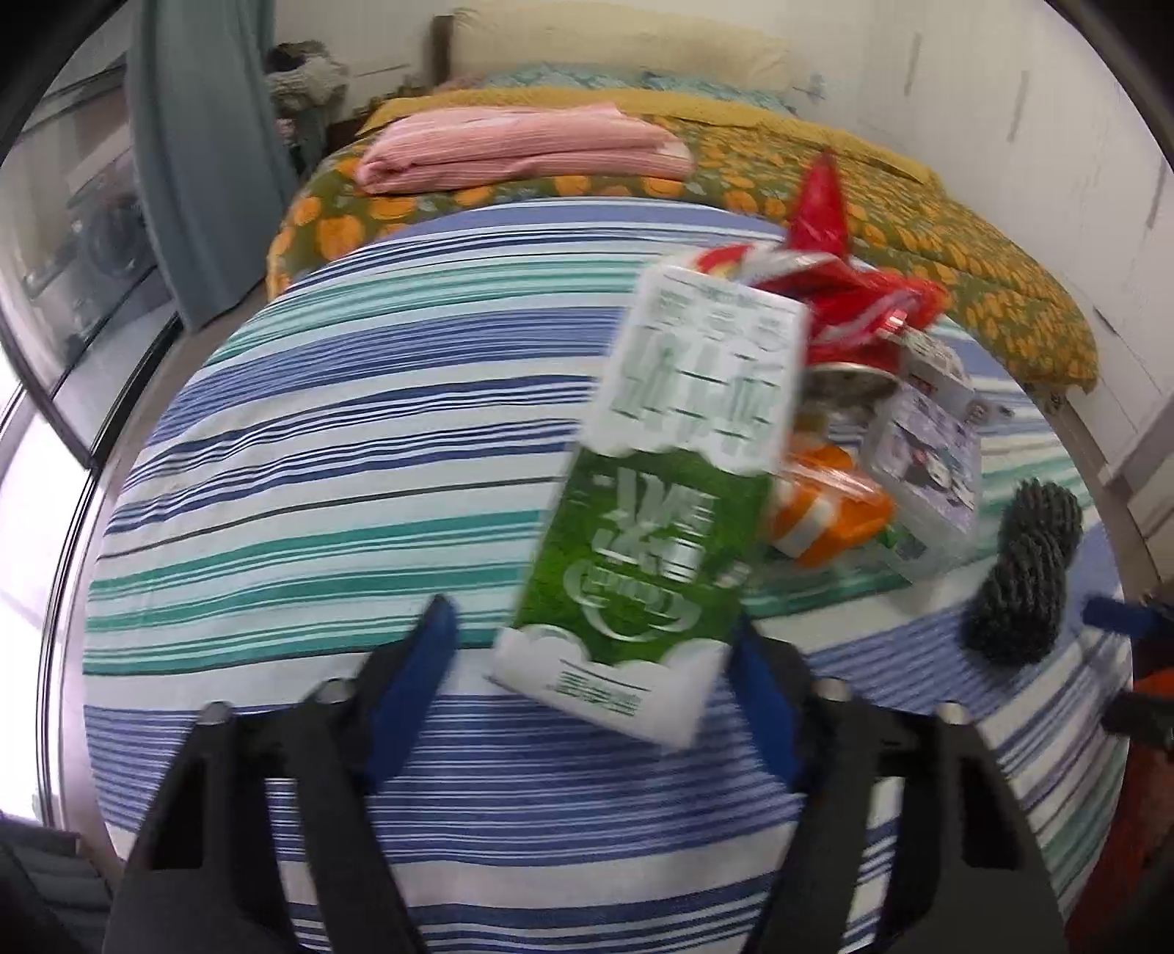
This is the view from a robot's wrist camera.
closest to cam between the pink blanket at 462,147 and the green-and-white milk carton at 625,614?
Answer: The green-and-white milk carton
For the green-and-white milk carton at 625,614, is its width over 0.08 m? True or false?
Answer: False
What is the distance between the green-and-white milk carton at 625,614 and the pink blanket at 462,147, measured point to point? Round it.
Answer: About 45 cm
